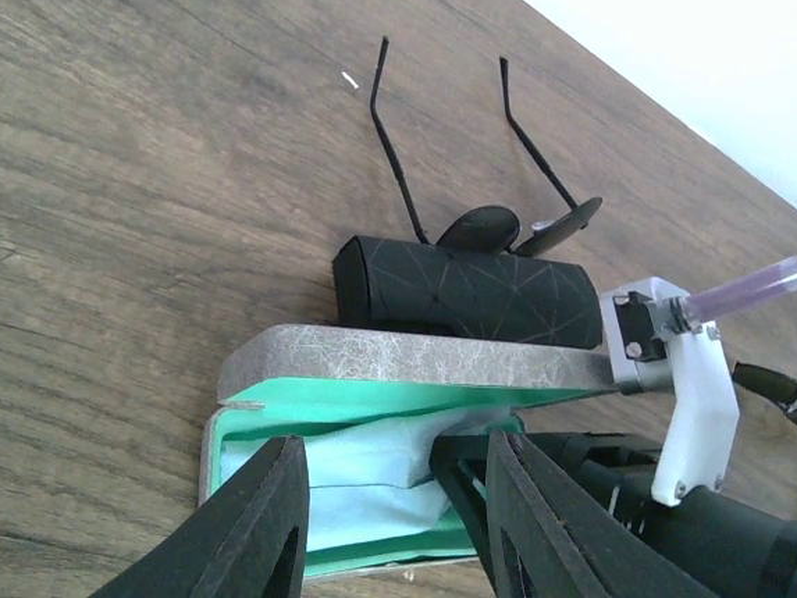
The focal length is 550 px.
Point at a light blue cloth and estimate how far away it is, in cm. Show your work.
Position in the image: (376, 490)
Opposite edges: (398, 418), (417, 531)
Size in pixels = sqrt((417 - 398)**2 + (531 - 418)**2) = 115 px
Real size ~ 4.8 cm
Depth = focal length * real size / size in pixels = 550 * 4.8 / 115 = 23.0 cm
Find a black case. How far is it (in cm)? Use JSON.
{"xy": [397, 285], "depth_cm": 25.4}
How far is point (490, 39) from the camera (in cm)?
46.3
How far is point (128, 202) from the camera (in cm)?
24.1
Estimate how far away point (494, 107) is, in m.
0.424
